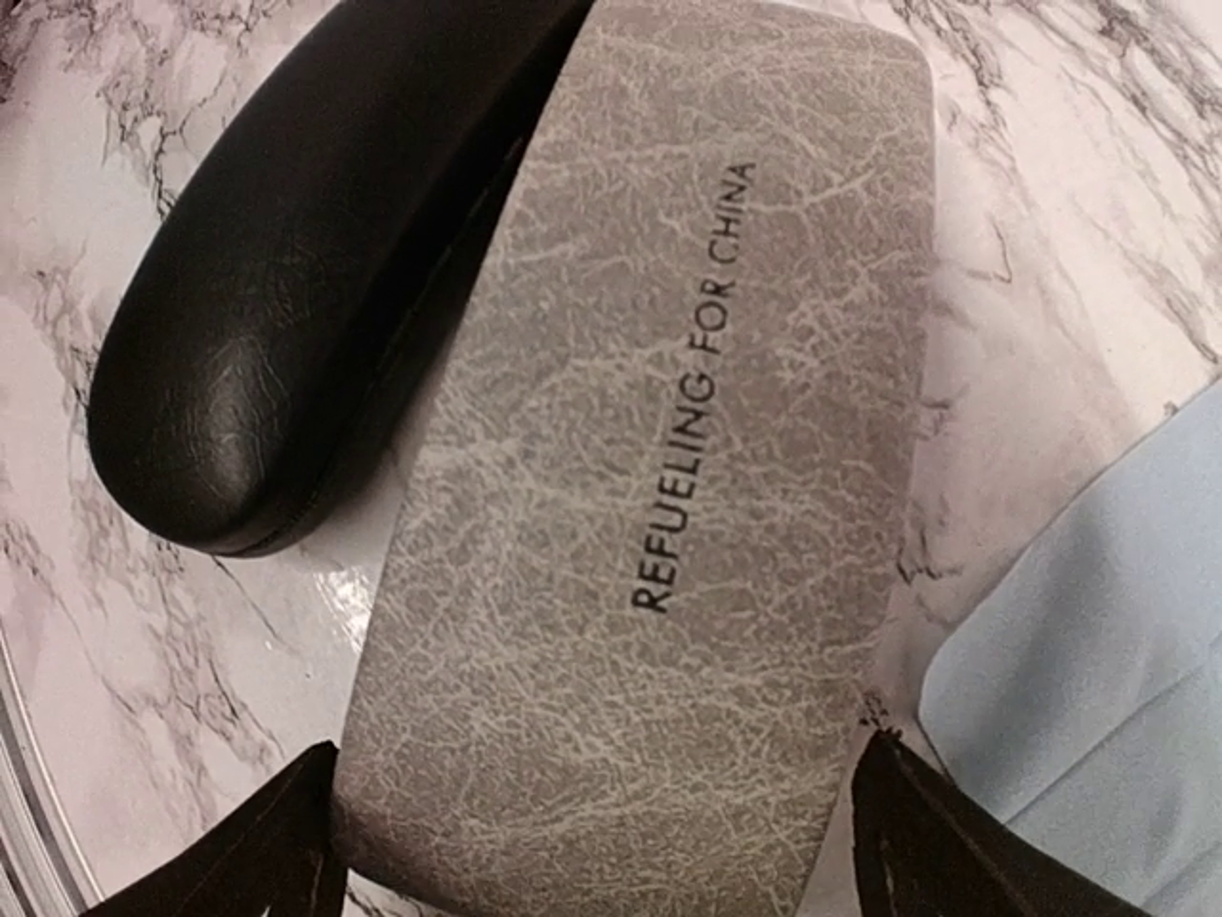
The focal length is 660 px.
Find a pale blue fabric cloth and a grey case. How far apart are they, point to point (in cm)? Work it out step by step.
Pale blue fabric cloth: pixel (1072, 705), depth ~ 9.9 cm
Grey case: pixel (642, 558), depth ~ 8.0 cm
Difference in the image plane ~ 9.5 cm
Depth difference = 9.9 - 8.0 = 1.9 cm
Distance = sqrt(difference in the image plane**2 + depth difference**2) = sqrt(9.5**2 + 1.9**2) = 9.7 cm
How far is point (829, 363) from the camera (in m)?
0.084
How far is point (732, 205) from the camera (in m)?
0.090
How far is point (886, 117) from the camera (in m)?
0.092
